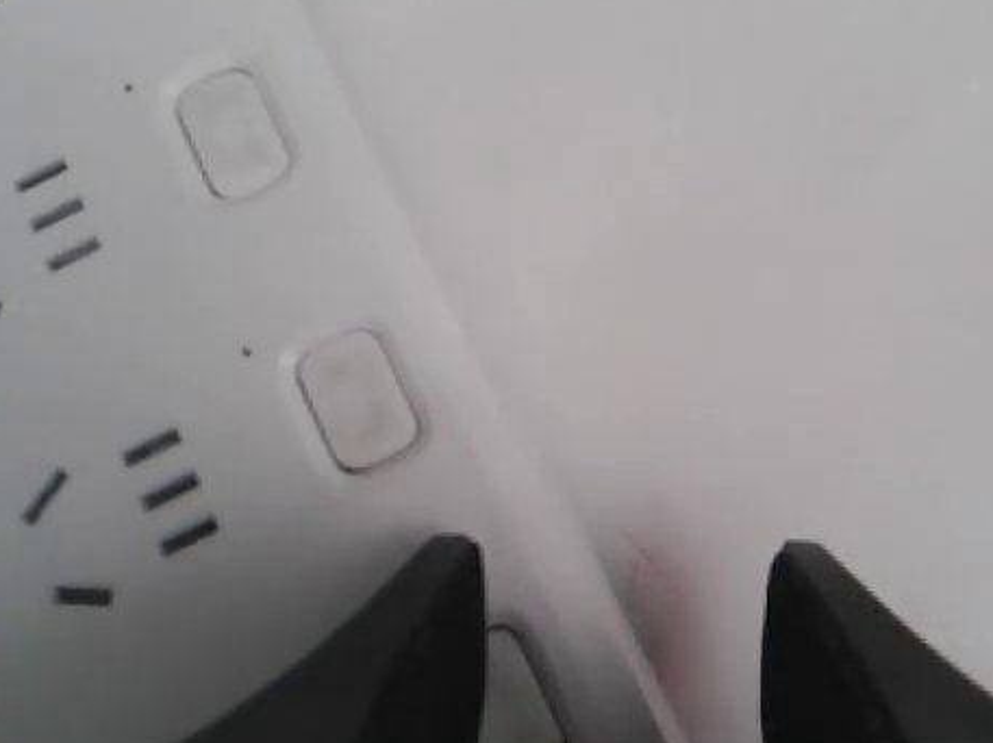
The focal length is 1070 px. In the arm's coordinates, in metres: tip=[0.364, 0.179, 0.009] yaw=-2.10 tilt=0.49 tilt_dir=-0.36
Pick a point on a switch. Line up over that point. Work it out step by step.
Switch: pixel (520, 709)
Going straight down, the gripper lands at: (629, 669)
Gap right in the picture ≈ -0.012 m
Gap up in the picture ≈ -0.005 m
Picture right, in the arm's axes = (cos(yaw), sin(yaw)) = (cos(-2.10), sin(-2.10)) = (-0.505, -0.863)
Picture up, in the arm's axes = (-sin(yaw), cos(yaw)) = (0.863, -0.505)
Move = gap right * picture right + gap up * picture up = -0.012 * (-0.505, -0.863) + (-0.005) * (0.863, -0.505) = (0.002, 0.013) m
New position = tip + move = (0.364, 0.179) + (0.002, 0.013) = (0.366, 0.192) m
Length of the move = sqrt(0.002^2 + 0.013^2) = 0.013 m
Lined up before moving (within 0.02 m)? 0.013 < 0.02, so yes
